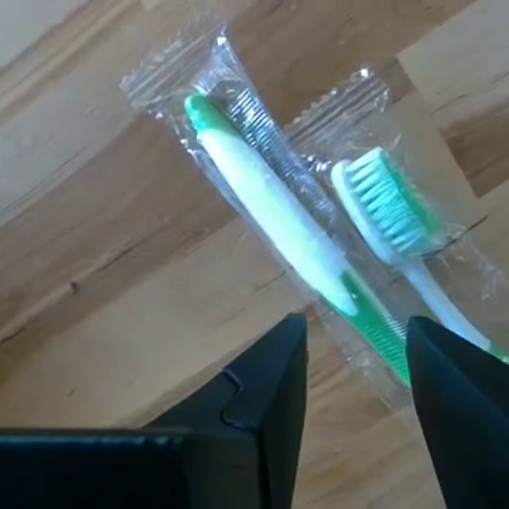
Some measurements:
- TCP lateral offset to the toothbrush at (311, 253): 0.010m to the left.
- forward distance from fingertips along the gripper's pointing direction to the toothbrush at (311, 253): 0.017m.
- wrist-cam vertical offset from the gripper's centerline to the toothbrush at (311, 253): 0.015m up.
